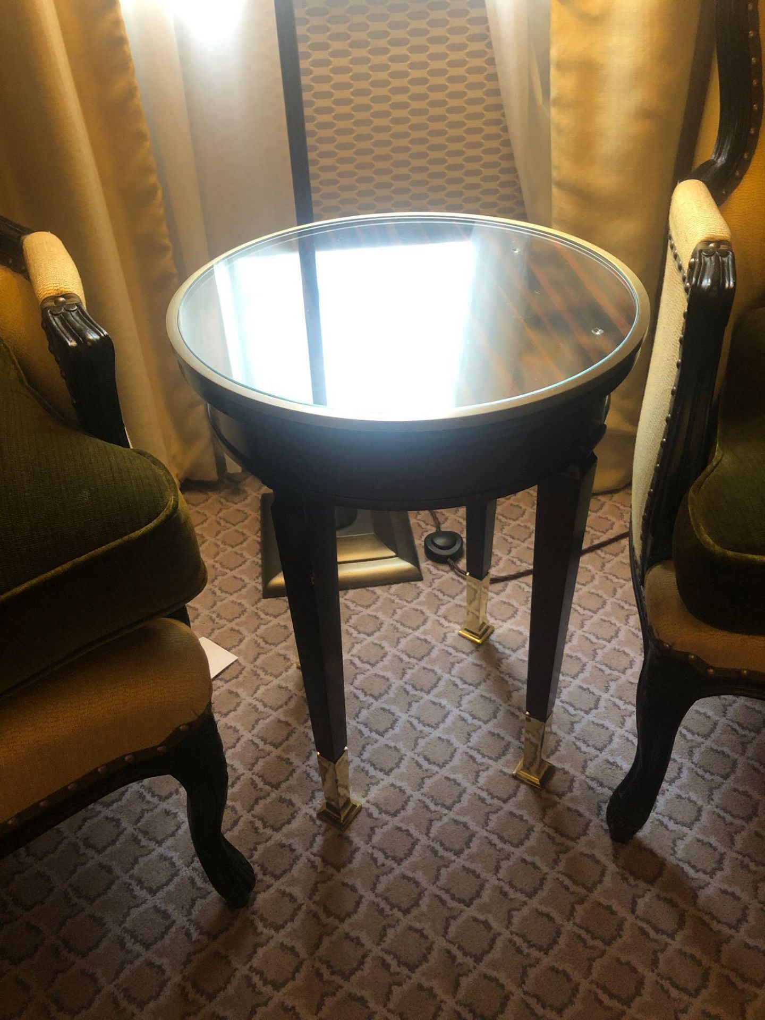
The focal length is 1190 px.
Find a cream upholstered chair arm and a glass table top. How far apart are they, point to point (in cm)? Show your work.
Cream upholstered chair arm: at (677, 339), depth ≈ 122.1 cm
Glass table top: at (409, 316), depth ≈ 130.9 cm
Offset in the image plane ≈ 27.6 cm
Depth offset = 130.9 − 122.1 = 8.8 cm
Straight-line distance = √(offset in the image plane² + depth offset²) = √(27.6² + 8.8²) = 29.0 cm
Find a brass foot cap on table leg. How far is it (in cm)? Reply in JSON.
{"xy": [337, 792], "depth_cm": 139.3}
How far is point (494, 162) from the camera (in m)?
1.852
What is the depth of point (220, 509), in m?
1.973
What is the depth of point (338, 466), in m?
1.115
